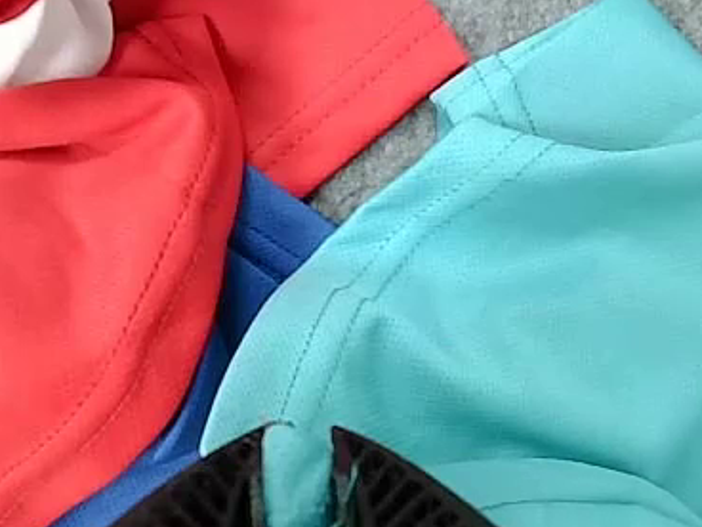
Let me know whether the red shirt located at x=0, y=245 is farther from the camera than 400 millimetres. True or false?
False.
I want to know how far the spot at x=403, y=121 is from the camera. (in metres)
0.227 metres from the camera.
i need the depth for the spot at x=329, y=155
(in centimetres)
The depth is 22.2 centimetres.
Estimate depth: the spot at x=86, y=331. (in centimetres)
The spot at x=86, y=331 sits about 17.6 centimetres away.
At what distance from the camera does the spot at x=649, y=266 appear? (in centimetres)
The depth is 21.1 centimetres.
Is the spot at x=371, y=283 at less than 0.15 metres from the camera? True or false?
False.
